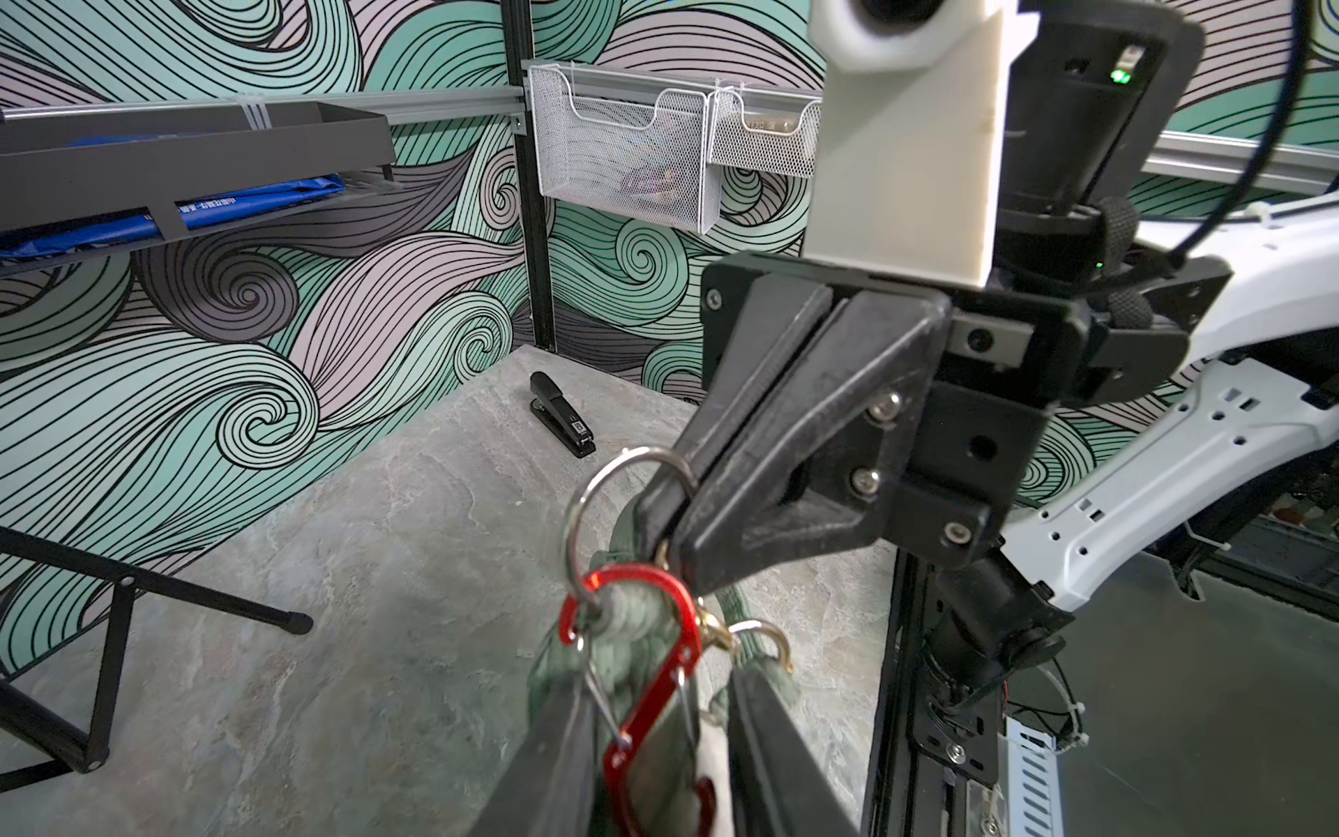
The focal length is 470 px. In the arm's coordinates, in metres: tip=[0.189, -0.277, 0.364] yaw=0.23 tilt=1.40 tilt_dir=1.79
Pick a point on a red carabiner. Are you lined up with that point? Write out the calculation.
Red carabiner: at (685, 652)
Going straight down, the gripper lands at: (661, 692)
Gap right in the picture ≈ 0.004 m
Gap up in the picture ≈ 0.001 m
Picture right, in the arm's axes = (cos(yaw), sin(yaw)) = (cos(0.23), sin(0.23)) = (0.974, 0.228)
Picture up, in the arm's axes = (-sin(yaw), cos(yaw)) = (-0.228, 0.974)
Move = gap right * picture right + gap up * picture up = 0.004 * (0.974, 0.228) + 0.001 * (-0.228, 0.974) = (0.004, 0.002) m
Goal = tip + move = (0.189, -0.277) + (0.004, 0.002) = (0.193, -0.275) m
Length of the move = sqrt(0.004^2 + 0.002^2) = 0.004 m
Lined up (within 0.02 m)? 0.004 < 0.02, so yes
